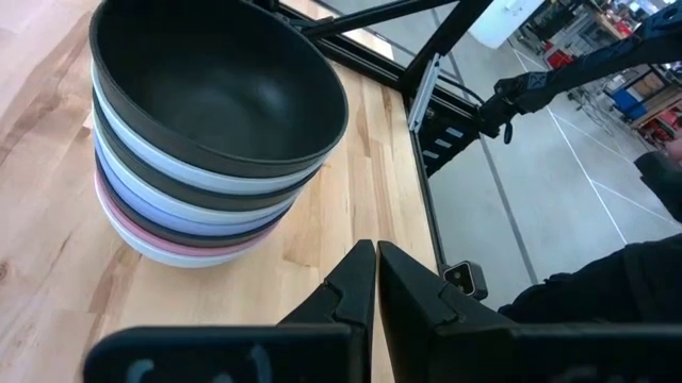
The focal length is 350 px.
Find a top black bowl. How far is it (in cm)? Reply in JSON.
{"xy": [221, 85], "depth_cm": 26.4}
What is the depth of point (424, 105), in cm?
66.2
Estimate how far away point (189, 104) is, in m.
0.252
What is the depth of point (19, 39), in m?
0.354
